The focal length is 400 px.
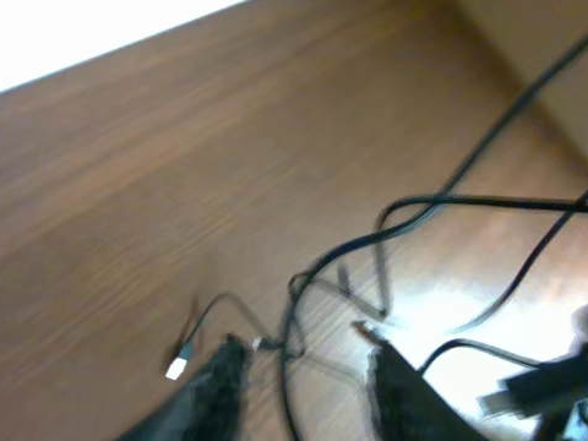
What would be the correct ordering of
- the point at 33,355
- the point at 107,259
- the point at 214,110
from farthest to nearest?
the point at 214,110
the point at 107,259
the point at 33,355

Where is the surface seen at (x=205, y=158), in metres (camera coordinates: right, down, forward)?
(-0.104, -0.073, 0.478)

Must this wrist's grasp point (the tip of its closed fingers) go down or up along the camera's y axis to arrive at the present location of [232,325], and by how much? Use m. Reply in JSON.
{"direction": "down", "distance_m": 0.077}

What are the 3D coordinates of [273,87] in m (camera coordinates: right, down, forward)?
(-0.027, -0.182, 0.548)

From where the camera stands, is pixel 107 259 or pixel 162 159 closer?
pixel 107 259

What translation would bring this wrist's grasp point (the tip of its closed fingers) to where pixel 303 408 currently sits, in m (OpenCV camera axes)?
(0.006, 0.167, 0.329)

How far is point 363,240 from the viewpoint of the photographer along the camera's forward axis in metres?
0.52

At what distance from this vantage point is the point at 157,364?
0.39 meters

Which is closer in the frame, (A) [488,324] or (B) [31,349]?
(B) [31,349]

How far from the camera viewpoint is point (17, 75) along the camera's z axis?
1.385 feet

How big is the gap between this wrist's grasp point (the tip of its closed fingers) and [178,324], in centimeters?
34.4

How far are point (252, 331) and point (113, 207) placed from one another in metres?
0.20

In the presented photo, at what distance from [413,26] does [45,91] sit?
1.942 feet

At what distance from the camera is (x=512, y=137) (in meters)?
0.71

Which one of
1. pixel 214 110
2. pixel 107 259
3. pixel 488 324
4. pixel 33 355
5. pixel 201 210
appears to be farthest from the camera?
pixel 488 324

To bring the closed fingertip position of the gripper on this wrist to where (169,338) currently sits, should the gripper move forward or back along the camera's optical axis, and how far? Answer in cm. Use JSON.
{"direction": "forward", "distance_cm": 30.6}

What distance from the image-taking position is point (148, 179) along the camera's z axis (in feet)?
1.46

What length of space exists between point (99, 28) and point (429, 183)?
0.47 m

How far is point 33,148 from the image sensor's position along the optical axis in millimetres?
415

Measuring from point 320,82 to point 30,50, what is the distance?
1.146ft

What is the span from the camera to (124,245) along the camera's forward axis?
1.361ft

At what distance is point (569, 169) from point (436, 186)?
352 millimetres

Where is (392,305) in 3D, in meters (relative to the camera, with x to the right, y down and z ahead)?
(0.127, 0.109, 0.503)

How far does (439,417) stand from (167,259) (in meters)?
0.40

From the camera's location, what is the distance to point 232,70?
533 millimetres

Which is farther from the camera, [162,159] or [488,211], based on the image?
[488,211]

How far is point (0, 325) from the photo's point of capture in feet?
1.18
